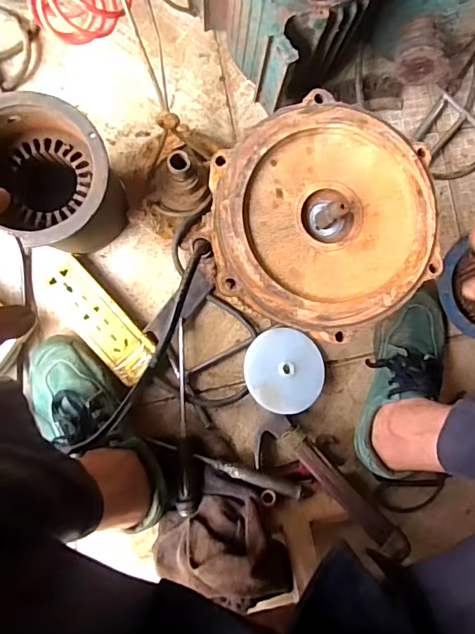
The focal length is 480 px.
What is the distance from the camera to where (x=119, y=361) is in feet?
2.062

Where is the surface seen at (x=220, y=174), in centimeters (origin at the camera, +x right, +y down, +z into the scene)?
(-1.0, -9.2, 30.3)

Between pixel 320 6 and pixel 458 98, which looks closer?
pixel 320 6

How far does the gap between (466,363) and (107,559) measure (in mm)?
536

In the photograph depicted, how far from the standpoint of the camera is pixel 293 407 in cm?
63.6

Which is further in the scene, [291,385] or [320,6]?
[291,385]

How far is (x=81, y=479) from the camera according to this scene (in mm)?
472

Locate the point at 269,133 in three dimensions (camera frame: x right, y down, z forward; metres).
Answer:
(0.021, -0.118, 0.300)

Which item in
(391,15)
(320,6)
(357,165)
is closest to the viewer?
(357,165)

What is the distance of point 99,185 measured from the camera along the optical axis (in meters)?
0.469

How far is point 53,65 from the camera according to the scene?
2.150ft

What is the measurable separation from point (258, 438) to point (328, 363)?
0.140 metres

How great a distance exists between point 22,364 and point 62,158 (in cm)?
27.5

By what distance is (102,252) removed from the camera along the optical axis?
0.655 meters

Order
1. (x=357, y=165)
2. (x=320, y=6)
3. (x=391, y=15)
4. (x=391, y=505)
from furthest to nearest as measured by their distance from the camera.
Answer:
1. (x=391, y=505)
2. (x=391, y=15)
3. (x=320, y=6)
4. (x=357, y=165)

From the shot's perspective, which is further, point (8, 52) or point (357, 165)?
point (8, 52)

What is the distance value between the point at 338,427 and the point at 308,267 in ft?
1.395

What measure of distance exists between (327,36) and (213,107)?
205 millimetres

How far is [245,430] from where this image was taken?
2.212 ft

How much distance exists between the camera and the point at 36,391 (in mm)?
622

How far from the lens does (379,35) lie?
0.627m

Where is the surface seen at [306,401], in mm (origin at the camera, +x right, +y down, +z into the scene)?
(92, 111, 643)

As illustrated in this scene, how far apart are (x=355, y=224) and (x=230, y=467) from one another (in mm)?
430
